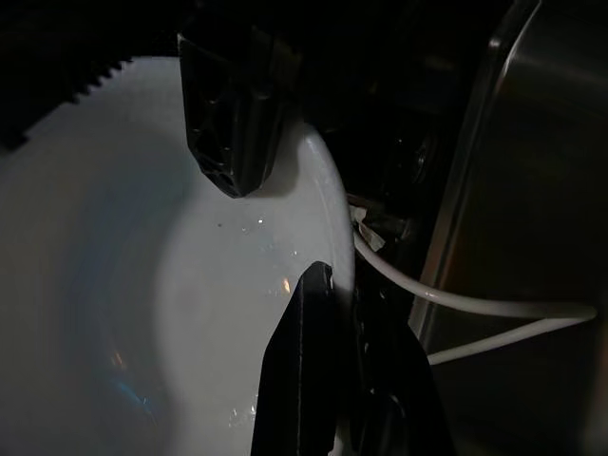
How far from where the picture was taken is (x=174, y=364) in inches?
5.59

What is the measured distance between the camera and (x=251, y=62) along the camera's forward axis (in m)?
0.08

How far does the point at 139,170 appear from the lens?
0.13 m

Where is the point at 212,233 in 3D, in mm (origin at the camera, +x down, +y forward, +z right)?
(2, 134, -33)

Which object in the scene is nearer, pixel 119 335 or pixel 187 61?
pixel 187 61

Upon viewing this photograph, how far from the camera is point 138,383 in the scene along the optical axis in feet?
0.47

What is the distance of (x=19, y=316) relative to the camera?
14.1 centimetres

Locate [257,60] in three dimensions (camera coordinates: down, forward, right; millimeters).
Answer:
(-34, 79, -10)

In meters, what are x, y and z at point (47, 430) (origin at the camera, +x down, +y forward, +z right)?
(0.073, 0.138, -0.094)

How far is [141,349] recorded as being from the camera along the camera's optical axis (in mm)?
147

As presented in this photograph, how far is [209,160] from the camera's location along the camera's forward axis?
10.7 cm

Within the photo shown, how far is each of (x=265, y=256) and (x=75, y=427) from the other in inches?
3.75

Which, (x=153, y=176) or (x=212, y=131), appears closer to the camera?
(x=212, y=131)

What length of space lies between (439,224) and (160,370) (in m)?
0.38

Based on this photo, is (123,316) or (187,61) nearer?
(187,61)

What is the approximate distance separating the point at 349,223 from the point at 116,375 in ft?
0.38

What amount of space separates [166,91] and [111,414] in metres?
0.12

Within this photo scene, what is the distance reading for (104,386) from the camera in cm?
14.6

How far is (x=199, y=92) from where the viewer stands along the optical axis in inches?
3.62

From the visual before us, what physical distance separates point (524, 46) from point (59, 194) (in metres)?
0.46
